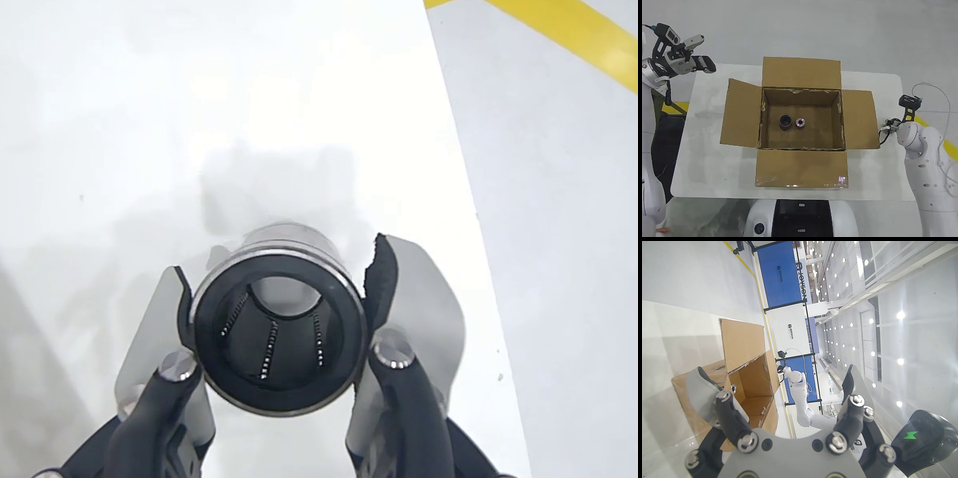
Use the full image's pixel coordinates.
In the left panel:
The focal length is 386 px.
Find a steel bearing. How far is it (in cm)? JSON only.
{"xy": [277, 352], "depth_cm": 12.4}
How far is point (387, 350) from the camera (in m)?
0.09
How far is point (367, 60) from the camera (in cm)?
16.0
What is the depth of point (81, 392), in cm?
18.7
